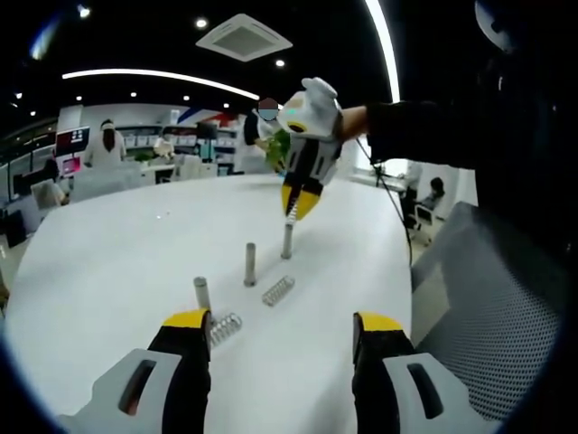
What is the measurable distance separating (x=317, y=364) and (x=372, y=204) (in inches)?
34.03

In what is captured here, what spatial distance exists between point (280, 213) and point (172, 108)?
15.535 feet

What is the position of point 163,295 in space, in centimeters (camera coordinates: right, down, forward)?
(-15.5, 9.0, 19.2)

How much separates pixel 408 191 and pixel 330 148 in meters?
3.717

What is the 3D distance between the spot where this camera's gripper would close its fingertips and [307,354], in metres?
0.074

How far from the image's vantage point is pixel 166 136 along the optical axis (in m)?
3.343

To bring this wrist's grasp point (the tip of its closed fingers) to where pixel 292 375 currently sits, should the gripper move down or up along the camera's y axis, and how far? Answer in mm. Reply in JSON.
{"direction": "down", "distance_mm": 71}

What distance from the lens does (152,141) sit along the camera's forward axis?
308.8cm

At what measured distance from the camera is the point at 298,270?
0.289 metres

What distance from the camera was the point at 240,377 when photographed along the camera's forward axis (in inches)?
4.61

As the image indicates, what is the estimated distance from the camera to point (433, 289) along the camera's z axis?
0.738 ft

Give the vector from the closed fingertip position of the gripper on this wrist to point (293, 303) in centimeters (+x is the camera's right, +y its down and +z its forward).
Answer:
(0.4, 3.9, 10.3)

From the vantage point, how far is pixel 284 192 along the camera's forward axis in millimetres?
298

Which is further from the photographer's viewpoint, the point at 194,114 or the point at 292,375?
the point at 194,114

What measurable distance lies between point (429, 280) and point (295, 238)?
28.3cm

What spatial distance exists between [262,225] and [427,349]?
1.376 ft

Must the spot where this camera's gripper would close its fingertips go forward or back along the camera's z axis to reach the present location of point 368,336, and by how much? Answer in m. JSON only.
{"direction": "back", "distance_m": 0.041}

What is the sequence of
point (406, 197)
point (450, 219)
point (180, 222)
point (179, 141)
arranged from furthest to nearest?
point (179, 141) → point (406, 197) → point (180, 222) → point (450, 219)

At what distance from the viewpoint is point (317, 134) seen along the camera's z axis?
0.234 m

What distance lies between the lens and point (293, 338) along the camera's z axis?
16.7cm

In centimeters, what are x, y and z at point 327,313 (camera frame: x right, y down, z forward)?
(4.8, 10.6, 20.5)

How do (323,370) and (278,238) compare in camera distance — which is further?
(278,238)

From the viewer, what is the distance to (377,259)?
342mm

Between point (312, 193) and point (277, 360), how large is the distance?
218 mm

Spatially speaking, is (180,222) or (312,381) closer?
(312,381)

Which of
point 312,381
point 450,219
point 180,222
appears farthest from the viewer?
point 180,222

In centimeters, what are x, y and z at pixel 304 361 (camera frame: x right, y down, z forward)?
(1.6, 12.5, 14.0)
